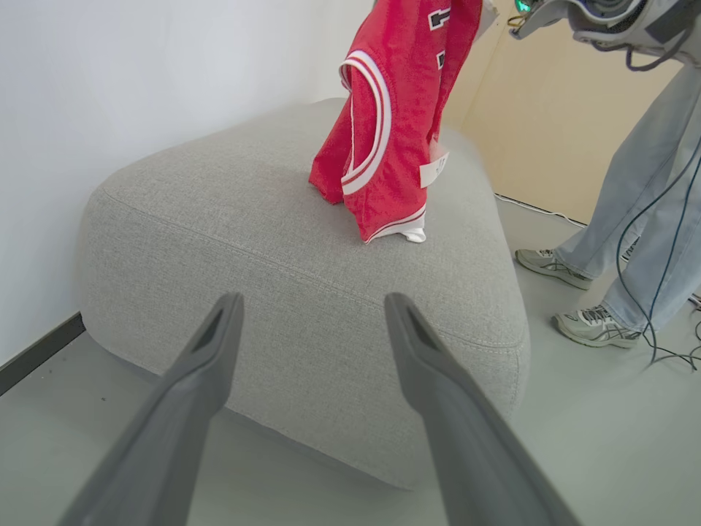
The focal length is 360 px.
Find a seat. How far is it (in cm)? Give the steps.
Location: (263, 240)
Endpoints: (121, 169), (530, 359)
Apparent span = sqrt((530 - 121)^2 + (359 - 169)^2) = 451 px
Physical span: about 48.6 cm
Depth = focal length * physical span / apparent span = 360 * 48.6 / 451 = 38.8 cm
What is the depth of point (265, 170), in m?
0.444
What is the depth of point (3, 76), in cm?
33.5
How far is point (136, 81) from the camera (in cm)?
49.3
